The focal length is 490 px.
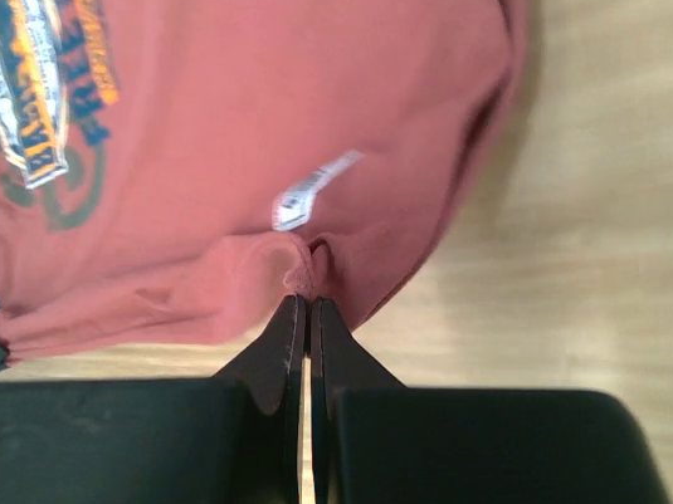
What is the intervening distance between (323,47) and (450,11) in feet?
0.193

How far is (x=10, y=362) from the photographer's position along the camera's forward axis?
391 millimetres

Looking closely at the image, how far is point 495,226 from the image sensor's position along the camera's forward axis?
187 millimetres

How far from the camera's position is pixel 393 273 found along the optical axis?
0.195 meters

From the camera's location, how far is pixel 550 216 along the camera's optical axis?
0.574 ft

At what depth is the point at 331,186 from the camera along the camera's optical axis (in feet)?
0.690

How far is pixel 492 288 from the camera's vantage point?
0.192m

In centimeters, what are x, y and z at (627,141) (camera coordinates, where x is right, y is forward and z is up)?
(9.2, 15.8, 3.5)

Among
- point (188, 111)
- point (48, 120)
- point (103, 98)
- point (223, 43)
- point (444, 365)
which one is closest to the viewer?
point (444, 365)

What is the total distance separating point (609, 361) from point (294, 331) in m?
0.125

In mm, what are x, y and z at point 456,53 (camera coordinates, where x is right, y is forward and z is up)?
(44, 184, 74)

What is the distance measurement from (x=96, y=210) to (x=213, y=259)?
0.419ft

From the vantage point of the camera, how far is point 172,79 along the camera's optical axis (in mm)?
267

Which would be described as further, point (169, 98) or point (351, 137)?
point (169, 98)

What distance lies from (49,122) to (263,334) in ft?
1.074

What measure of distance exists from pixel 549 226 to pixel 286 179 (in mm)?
121

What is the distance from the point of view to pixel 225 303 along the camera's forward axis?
10.52 inches

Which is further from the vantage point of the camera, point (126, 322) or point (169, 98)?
point (126, 322)

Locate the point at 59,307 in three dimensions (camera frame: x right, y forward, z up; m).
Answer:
(-0.193, 0.335, -0.039)

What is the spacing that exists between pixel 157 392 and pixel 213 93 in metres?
0.247

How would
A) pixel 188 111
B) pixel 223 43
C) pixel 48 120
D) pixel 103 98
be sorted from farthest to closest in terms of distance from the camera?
pixel 48 120
pixel 103 98
pixel 188 111
pixel 223 43

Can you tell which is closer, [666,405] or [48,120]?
[666,405]

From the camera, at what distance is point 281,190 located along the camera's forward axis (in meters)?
0.242
